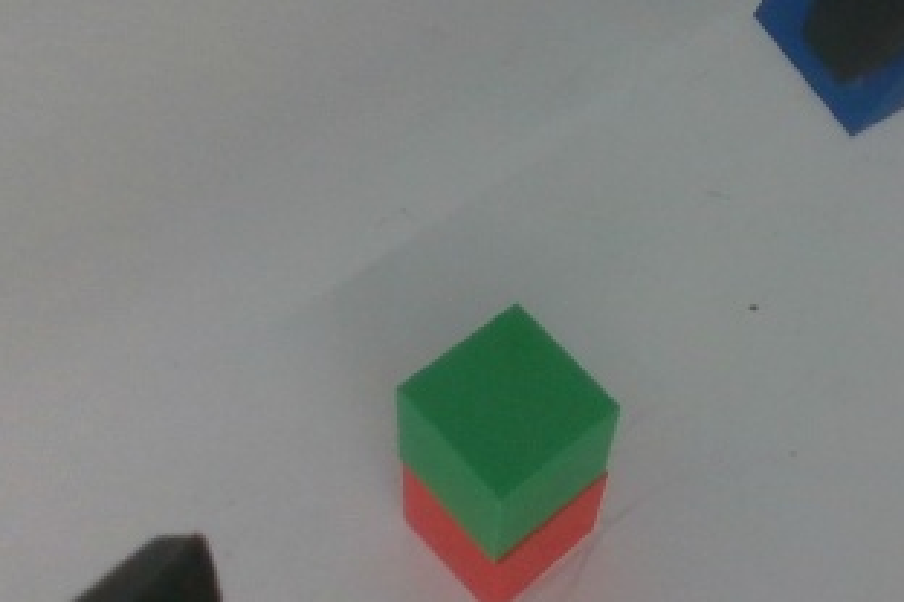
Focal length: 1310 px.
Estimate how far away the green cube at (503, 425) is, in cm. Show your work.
Physical size ≈ 6.4 cm
Edge pixels: (442, 356), (569, 500)
Size in the image = √((569 − 442)² + (500 − 356)²) = 192 px
Distance from the camera = focal length × physical size / size in the image = 1310 × 6.4 / 192 = 43.7 cm
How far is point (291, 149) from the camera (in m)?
0.60
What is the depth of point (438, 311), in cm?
54.9
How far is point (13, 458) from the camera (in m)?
0.50
